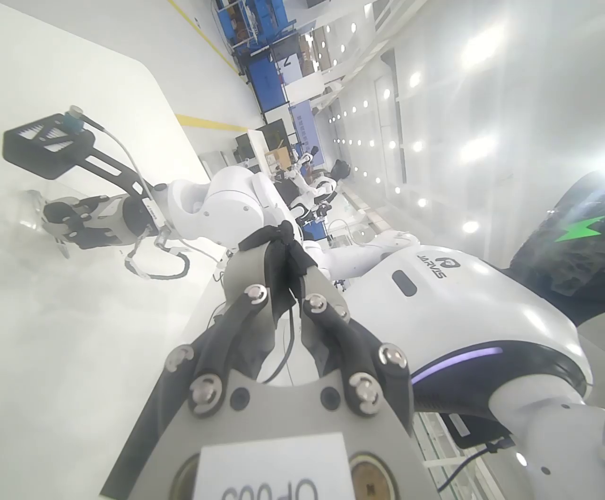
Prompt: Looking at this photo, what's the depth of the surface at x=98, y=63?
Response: 47.2 cm

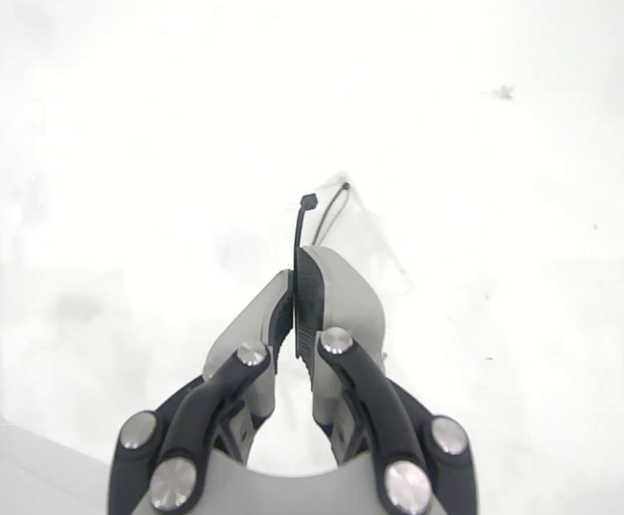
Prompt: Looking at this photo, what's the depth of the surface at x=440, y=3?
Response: 22.4 cm

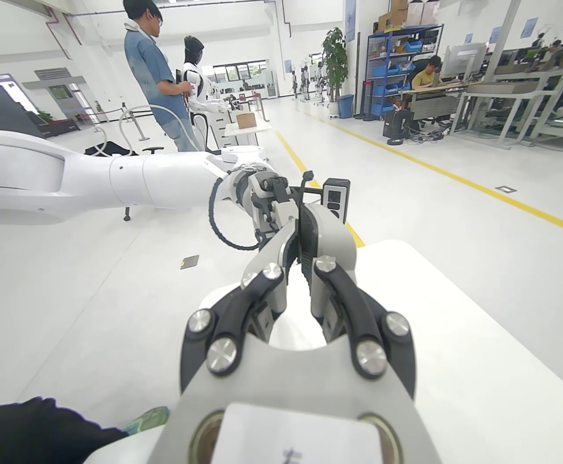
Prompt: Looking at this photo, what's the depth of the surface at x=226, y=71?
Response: 577.1 cm

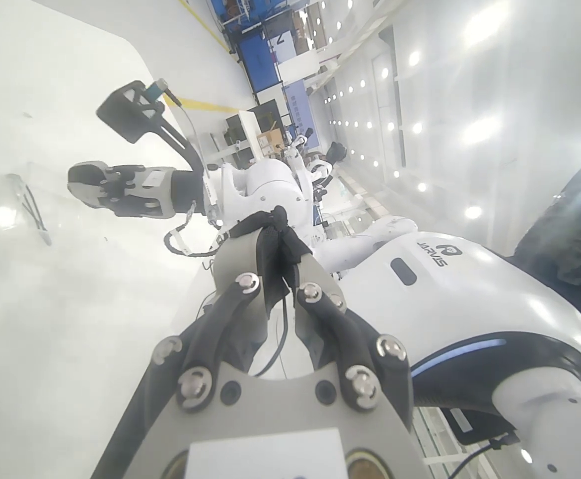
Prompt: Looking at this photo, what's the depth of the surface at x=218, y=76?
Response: 357.8 cm

